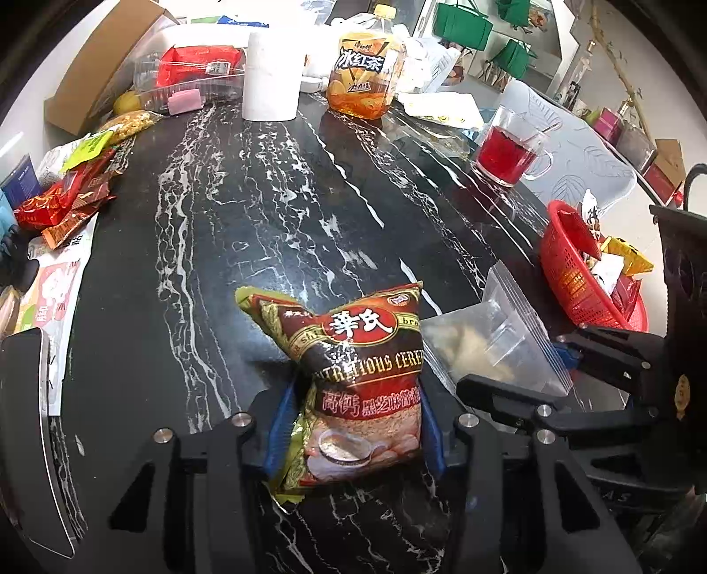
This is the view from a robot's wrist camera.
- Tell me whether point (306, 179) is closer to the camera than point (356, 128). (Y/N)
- Y
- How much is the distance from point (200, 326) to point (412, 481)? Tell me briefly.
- Straight-line distance, point (200, 326) to point (412, 481): 13.3 cm.
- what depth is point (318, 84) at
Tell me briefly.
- By my estimate, point (318, 84) is 39.6 cm from the camera.
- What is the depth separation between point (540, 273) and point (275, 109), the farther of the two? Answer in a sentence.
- Behind point (540, 273), at a greater camera distance, sits point (275, 109), by 4.4 cm.
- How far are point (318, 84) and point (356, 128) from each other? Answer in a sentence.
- In the real scene, point (318, 84) and point (356, 128) are separated by 20.5 cm, point to point.
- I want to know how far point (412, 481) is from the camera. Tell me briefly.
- In camera coordinates, point (412, 481) has a depth of 10.8 cm.
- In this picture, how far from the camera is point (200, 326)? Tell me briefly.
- By my estimate, point (200, 326) is 12.7 cm from the camera.
